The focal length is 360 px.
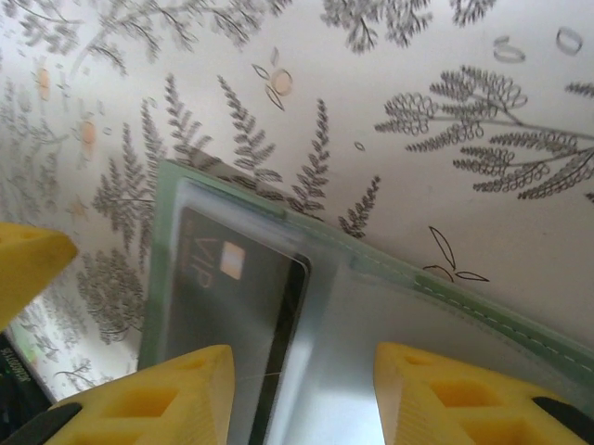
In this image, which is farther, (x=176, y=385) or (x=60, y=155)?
(x=60, y=155)

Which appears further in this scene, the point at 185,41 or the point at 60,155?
the point at 60,155

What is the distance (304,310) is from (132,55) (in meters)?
0.13

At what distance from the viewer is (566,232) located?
0.247 feet

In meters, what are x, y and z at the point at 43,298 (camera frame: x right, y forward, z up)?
(-0.176, 0.246, -0.053)

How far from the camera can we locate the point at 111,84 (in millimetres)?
167

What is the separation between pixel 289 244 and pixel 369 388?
4.7cm

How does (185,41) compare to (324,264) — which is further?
(185,41)

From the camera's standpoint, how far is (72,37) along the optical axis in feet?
0.60

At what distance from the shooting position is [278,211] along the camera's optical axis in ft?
0.38

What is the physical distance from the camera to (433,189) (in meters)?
0.09

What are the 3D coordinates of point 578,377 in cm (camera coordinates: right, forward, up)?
(5.9, 7.6, -3.3)

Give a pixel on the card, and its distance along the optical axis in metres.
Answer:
(232, 286), 0.125 metres

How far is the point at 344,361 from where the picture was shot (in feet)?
0.34

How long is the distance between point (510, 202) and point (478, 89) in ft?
0.09

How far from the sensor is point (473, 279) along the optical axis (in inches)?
3.42

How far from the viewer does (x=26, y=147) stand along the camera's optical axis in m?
0.23

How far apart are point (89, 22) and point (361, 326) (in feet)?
0.61
